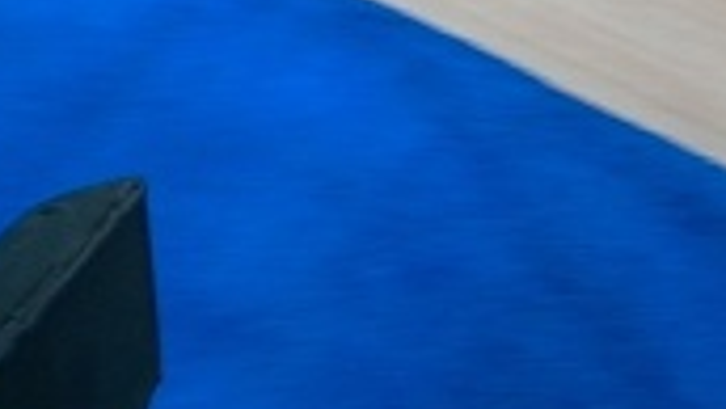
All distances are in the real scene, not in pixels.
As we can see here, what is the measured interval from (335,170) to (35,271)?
97 millimetres

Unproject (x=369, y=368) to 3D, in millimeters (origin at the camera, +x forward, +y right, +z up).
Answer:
(157, 1, -28)

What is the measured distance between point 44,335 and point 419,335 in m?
0.092

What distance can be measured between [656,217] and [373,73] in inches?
2.43

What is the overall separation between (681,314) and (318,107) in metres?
0.078

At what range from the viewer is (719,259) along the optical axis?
16.1 cm

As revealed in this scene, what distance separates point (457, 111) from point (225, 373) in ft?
0.216

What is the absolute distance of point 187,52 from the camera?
0.614 ft

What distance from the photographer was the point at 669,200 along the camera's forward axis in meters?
0.167

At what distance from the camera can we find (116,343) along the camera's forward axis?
8.9 centimetres

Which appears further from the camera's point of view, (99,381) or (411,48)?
(411,48)

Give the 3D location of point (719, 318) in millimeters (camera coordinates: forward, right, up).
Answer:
(156, 62, -20)

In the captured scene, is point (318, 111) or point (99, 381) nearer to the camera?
point (99, 381)

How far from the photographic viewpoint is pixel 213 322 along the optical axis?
16.1 cm

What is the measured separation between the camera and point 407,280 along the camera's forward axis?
0.163 m

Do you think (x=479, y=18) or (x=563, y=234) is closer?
(x=563, y=234)

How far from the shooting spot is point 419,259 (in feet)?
0.542

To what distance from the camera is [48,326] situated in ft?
0.247

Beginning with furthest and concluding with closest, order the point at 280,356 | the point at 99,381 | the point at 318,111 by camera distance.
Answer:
the point at 318,111, the point at 280,356, the point at 99,381

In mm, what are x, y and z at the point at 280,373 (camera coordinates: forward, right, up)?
(157, -13, -28)

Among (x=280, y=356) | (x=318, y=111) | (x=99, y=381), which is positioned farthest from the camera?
(x=318, y=111)

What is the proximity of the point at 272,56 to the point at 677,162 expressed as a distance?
8.2 centimetres

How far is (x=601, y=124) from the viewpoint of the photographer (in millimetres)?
176
